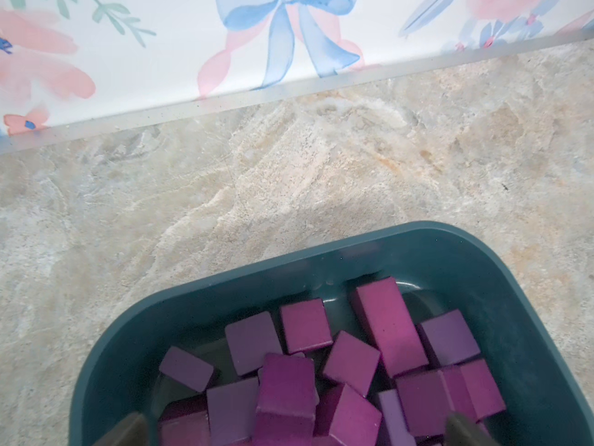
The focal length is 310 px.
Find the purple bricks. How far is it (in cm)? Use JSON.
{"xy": [383, 322], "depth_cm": 20.4}
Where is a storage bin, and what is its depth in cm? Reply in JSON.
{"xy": [531, 312], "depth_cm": 17.5}
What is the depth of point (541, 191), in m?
0.297
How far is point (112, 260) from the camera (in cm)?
23.4
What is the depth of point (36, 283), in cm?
22.3
